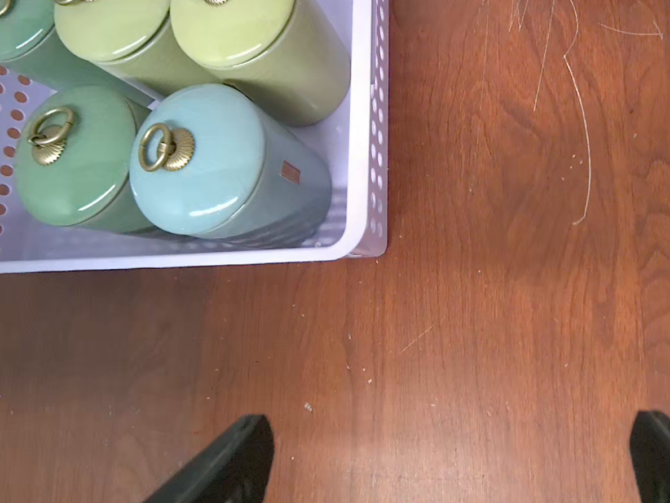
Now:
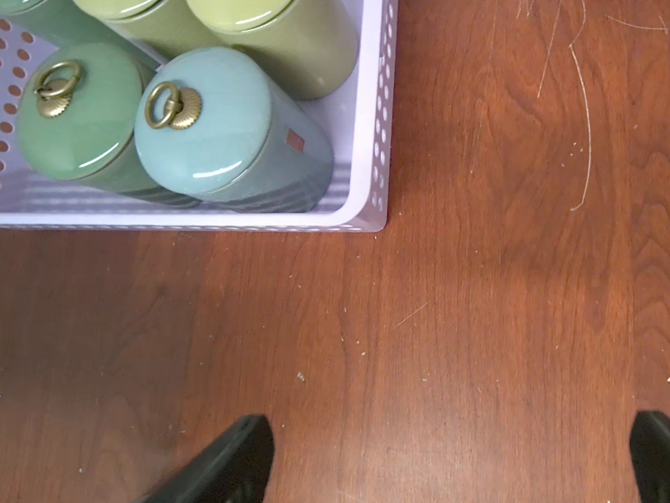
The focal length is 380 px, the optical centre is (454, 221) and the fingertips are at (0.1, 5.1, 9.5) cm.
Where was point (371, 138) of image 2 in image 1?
[366, 164]
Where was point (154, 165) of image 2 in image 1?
[151, 207]
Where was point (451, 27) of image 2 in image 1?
[443, 44]
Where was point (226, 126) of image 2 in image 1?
[220, 164]
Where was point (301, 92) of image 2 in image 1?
[295, 120]
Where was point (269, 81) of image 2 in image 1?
[261, 115]
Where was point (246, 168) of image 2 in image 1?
[242, 204]
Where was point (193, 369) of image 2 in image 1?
[200, 405]
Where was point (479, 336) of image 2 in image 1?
[486, 358]
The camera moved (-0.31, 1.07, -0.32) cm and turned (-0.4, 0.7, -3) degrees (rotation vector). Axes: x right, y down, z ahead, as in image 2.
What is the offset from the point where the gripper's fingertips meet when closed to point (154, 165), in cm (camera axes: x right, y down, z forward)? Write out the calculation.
Match in image 1: (151, 207)
Lens distortion: small, but non-square pixels can throw off triangulation
Depth by eye ~ 19.4 cm
Right of the camera ~ -15.3 cm
Down from the camera ~ -2.7 cm
From the fingertips = (right, down, depth) - fingertips = (-15.3, -2.7, 19.4) - (0.1, 5.1, 9.5) = (-15.4, -7.8, 9.9) cm
Would closing now pinch that exact spot? no
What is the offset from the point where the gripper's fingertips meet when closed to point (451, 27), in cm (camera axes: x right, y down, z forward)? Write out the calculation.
Match in image 1: (443, 44)
Lens distortion: small, but non-square pixels can throw off triangulation
Depth by eye ~ 28.3 cm
Right of the camera ~ -0.2 cm
Down from the camera ~ -13.5 cm
From the fingertips = (right, down, depth) - fingertips = (-0.2, -13.5, 28.3) - (0.1, 5.1, 9.5) = (-0.3, -18.6, 18.8) cm
Would closing now pinch that exact spot? no
